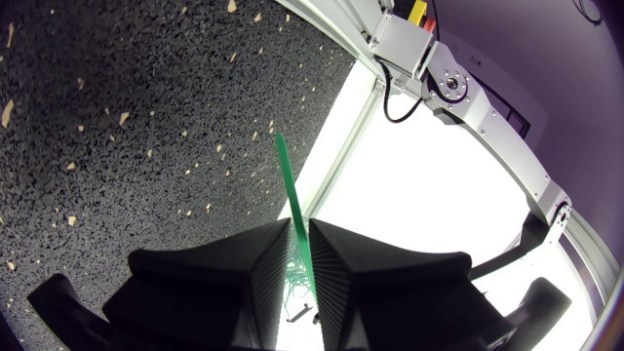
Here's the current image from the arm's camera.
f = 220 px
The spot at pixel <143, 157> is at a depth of 8.9 cm.
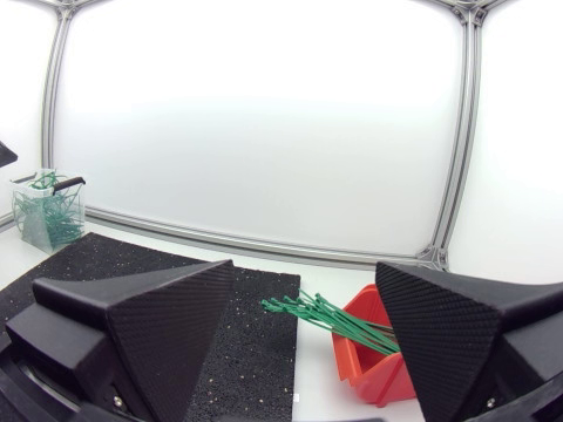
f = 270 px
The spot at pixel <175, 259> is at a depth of 58.7 cm.
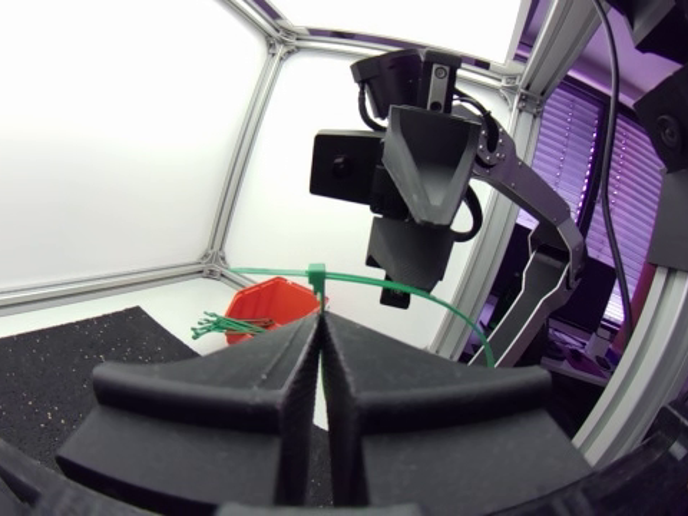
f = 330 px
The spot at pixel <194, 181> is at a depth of 79.5 cm.
